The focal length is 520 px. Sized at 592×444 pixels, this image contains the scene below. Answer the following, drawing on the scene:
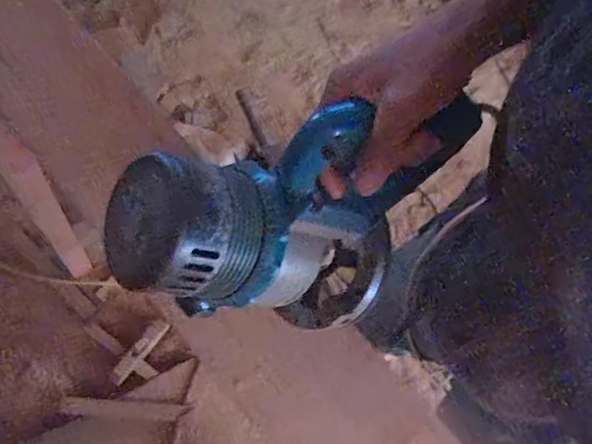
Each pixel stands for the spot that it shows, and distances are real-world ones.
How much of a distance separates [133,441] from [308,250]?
2.911ft

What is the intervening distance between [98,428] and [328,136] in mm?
992

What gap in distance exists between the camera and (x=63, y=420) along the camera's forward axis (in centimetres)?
108.8

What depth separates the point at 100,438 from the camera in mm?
1097

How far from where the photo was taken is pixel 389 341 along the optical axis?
0.544 m

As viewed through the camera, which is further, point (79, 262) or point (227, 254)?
point (79, 262)

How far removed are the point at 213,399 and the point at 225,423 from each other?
0.195ft

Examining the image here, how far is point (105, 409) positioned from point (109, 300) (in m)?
0.250

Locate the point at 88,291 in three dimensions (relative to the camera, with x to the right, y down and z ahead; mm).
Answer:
(-498, 167, 1236)

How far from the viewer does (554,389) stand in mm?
404

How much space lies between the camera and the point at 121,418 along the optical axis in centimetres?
112.6

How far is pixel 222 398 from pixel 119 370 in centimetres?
24.3

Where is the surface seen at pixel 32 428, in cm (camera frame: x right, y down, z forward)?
(-54.8, 43.1, 107.1)

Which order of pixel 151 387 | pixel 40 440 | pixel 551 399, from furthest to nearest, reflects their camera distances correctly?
pixel 151 387 > pixel 40 440 > pixel 551 399

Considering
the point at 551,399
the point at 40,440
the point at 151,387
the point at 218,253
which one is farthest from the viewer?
the point at 151,387

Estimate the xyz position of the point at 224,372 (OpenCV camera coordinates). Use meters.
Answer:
(-0.165, 0.347, 1.207)

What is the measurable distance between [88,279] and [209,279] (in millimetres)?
979

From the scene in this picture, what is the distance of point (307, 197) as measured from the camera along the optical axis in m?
0.392

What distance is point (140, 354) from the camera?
119.7 cm

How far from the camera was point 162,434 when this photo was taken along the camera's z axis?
3.680 ft

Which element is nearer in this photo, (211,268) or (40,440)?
(211,268)

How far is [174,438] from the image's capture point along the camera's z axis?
112.6 centimetres

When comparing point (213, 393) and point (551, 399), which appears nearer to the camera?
point (551, 399)
